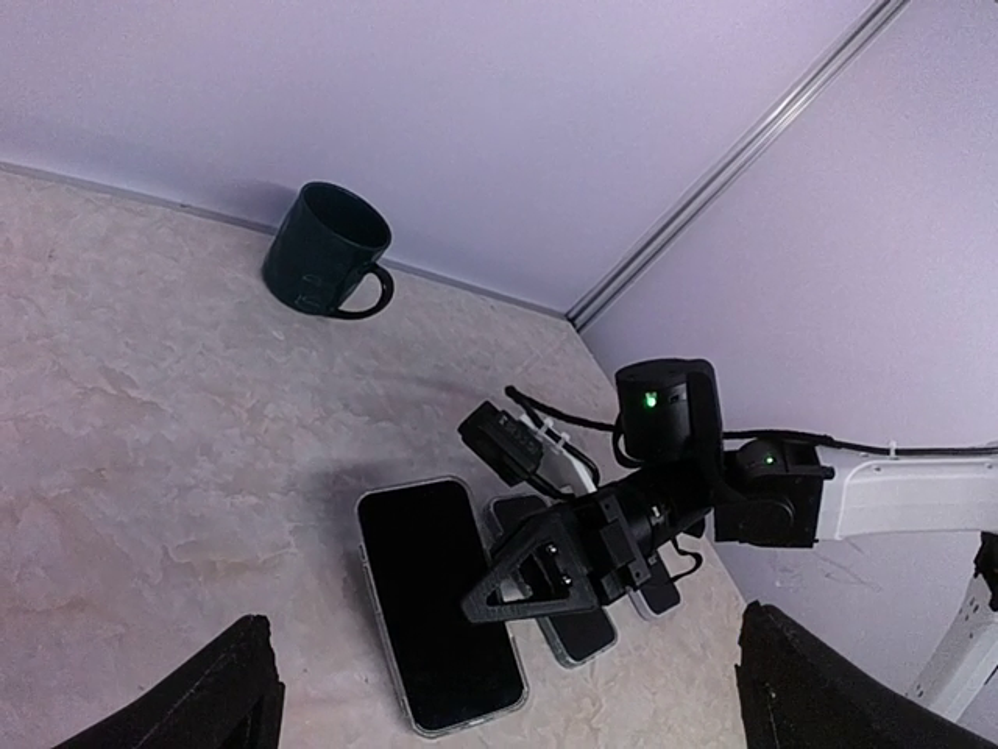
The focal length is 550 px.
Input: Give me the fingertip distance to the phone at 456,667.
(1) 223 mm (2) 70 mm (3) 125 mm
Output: 1
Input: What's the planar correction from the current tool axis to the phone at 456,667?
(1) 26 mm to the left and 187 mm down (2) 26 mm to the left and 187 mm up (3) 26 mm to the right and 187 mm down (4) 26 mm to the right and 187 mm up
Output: 1
